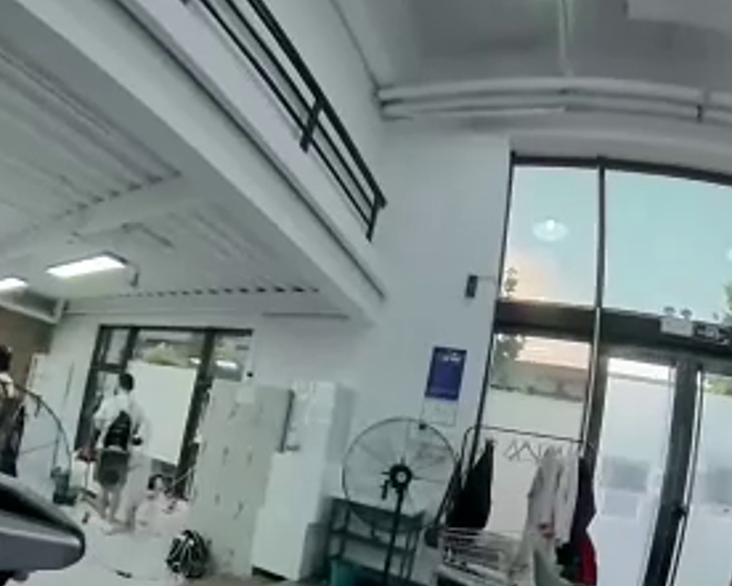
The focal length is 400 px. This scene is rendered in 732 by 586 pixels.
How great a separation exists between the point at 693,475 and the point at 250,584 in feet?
12.52

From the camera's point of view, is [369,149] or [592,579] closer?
[592,579]

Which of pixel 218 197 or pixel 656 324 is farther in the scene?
pixel 656 324

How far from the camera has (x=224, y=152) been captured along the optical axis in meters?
2.02

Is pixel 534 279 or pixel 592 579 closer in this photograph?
pixel 592 579

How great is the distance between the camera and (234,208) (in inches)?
91.02

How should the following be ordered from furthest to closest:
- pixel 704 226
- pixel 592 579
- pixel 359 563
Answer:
pixel 704 226, pixel 359 563, pixel 592 579

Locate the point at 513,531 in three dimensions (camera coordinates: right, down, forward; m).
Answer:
(1.223, 1.854, 2.710)

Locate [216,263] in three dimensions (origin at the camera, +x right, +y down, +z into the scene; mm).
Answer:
(-1423, -321, 3832)

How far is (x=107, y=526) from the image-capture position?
3.42 m

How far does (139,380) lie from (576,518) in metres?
5.17

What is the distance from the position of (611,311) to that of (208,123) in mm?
3322

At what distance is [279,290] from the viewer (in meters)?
4.31

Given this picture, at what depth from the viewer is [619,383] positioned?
3039mm

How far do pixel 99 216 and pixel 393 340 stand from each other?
2618mm

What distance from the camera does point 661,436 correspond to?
272.7 centimetres

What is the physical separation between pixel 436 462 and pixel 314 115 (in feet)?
9.46

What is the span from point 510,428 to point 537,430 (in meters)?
0.23

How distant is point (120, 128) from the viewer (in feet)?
7.00

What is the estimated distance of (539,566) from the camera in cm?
192.3

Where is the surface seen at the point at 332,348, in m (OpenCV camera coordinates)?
(-0.318, 0.521, 3.830)

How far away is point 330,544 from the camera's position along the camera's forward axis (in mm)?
2970

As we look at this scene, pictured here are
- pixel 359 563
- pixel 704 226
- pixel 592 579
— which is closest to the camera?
pixel 592 579
